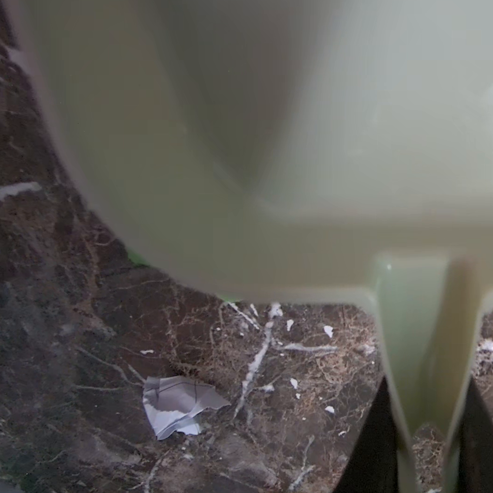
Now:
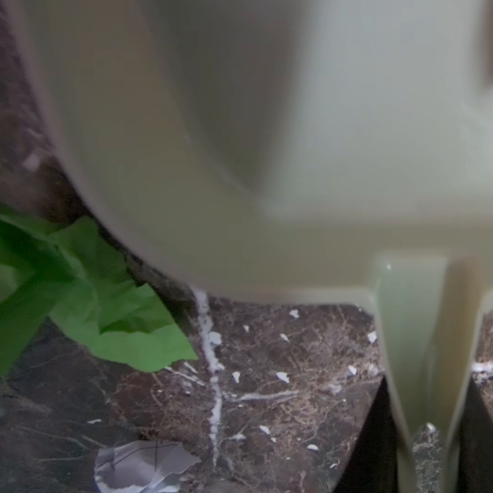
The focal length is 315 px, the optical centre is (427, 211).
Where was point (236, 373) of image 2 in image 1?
[290, 320]
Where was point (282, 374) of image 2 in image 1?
[328, 328]
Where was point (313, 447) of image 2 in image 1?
[330, 409]
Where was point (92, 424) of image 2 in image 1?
[143, 354]
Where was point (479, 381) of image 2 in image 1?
[490, 361]
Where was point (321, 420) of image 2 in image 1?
[347, 381]
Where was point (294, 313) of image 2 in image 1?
hidden
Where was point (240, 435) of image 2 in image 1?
[270, 387]
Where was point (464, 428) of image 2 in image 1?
on the gripper
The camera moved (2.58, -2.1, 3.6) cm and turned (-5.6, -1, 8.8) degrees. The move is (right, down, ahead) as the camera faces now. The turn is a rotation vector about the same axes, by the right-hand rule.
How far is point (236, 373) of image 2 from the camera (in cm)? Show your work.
In image 1: (290, 320)
Lens distortion: small, but non-square pixels can throw off triangulation
Depth ≈ 15.3 cm
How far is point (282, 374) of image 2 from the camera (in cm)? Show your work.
In image 1: (328, 328)
Lens distortion: small, but non-square pixels can throw off triangulation
Depth ≈ 15.3 cm
